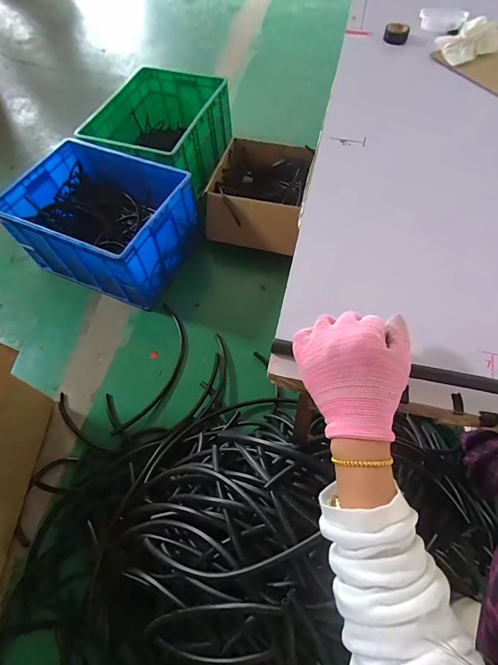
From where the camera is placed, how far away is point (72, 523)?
0.861m

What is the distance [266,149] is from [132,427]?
1.110 metres

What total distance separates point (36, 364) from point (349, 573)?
1.174m

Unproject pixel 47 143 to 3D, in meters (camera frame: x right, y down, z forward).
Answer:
(-0.959, -0.902, 1.759)

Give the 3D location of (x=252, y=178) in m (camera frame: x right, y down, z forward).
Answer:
(0.016, -0.601, 1.403)

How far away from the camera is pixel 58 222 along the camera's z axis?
50.36 inches

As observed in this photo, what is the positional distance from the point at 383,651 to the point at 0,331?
137.2 centimetres

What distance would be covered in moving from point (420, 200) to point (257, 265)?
1.934 feet

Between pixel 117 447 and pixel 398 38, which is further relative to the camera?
pixel 117 447

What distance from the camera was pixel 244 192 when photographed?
139.6 centimetres

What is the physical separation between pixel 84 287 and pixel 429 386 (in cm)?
124.9

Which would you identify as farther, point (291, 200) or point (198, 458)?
point (291, 200)

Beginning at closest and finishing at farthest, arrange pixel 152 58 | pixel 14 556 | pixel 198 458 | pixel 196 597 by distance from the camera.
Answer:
pixel 196 597
pixel 198 458
pixel 14 556
pixel 152 58

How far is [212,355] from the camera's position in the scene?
1110 millimetres

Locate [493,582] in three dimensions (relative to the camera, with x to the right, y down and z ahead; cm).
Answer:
(29.0, 29.6, 39.5)

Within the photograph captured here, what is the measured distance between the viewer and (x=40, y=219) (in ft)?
4.130

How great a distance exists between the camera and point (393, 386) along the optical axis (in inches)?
11.49

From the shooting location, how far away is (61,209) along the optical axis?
1.303m

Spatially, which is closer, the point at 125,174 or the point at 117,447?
the point at 117,447

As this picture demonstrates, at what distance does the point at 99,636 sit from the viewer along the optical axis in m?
0.730

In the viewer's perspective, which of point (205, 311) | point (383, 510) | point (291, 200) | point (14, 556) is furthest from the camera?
point (291, 200)

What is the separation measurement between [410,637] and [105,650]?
30.46 inches

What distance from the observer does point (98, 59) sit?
2183 mm
